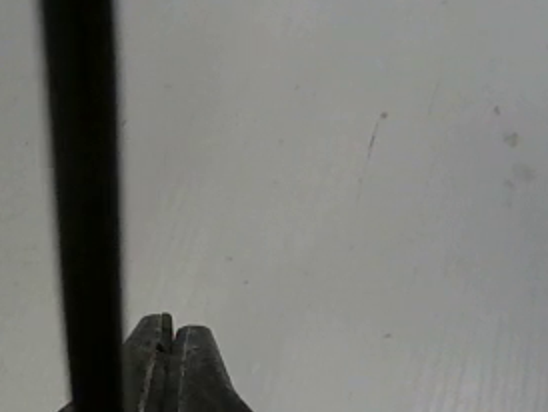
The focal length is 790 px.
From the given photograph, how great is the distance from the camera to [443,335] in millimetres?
261

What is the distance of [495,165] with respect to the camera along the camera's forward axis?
299mm

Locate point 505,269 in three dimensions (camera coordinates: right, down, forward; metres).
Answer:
(0.079, 0.022, 0.276)

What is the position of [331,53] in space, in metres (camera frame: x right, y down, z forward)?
(0.022, -0.061, 0.321)

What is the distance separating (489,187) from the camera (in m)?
0.294

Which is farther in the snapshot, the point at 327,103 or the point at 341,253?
the point at 327,103

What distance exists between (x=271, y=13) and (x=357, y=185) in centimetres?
8.9

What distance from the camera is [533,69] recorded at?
325 mm

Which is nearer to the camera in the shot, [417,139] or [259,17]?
[417,139]

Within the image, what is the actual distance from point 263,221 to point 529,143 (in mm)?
107

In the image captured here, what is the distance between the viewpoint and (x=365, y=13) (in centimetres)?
33.4

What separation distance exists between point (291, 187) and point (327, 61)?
62mm

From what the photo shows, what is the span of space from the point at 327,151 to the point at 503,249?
2.81 inches

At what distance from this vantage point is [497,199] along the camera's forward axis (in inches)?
11.44

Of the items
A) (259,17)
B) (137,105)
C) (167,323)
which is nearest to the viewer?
(167,323)

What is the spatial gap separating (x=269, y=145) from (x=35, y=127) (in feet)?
0.289

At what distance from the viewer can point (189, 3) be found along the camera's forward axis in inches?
12.98

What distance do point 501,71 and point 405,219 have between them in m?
0.083

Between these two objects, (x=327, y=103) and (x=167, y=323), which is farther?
(x=327, y=103)

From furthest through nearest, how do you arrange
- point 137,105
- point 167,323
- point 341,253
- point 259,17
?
point 259,17, point 137,105, point 341,253, point 167,323

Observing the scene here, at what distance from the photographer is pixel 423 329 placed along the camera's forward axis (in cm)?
26.1

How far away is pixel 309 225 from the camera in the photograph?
27.9 cm

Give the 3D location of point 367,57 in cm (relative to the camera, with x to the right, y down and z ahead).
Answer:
(3.6, -5.9, 32.2)
